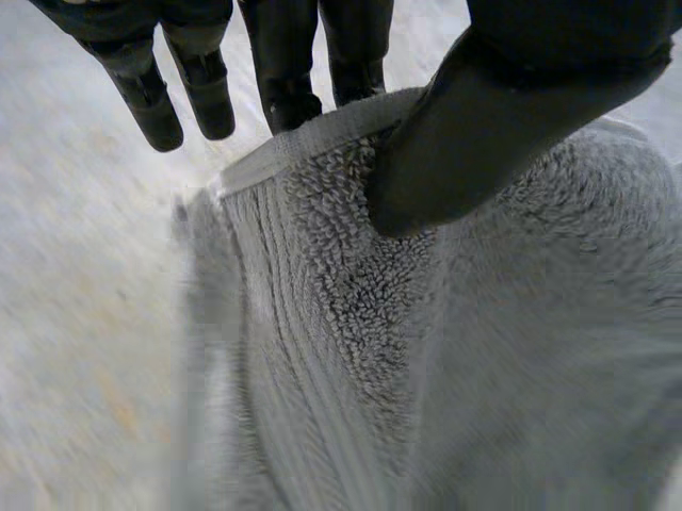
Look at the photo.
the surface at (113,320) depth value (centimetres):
54.2
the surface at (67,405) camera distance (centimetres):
52.3
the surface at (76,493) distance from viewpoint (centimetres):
50.3
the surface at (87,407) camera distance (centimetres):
52.3
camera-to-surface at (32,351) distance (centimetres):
53.2
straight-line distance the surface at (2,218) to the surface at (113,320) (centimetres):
21.0
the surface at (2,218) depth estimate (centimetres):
55.9
